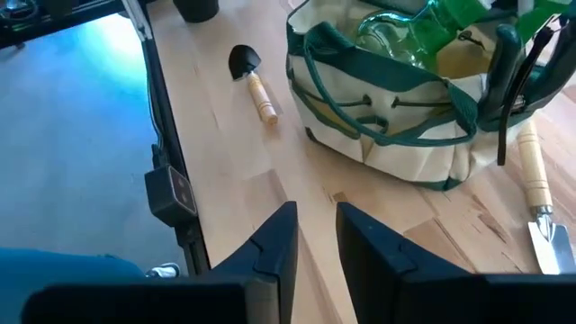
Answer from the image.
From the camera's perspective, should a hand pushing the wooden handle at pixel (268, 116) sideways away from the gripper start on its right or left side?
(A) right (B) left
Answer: A
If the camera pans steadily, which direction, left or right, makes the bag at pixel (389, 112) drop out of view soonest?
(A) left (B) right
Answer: A
